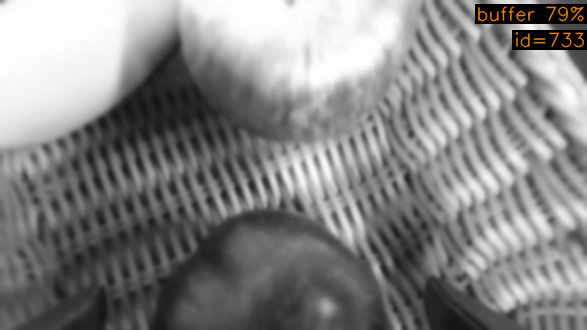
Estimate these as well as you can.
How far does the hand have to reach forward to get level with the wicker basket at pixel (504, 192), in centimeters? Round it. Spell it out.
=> Three centimetres
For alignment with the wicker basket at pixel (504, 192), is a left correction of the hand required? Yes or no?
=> No
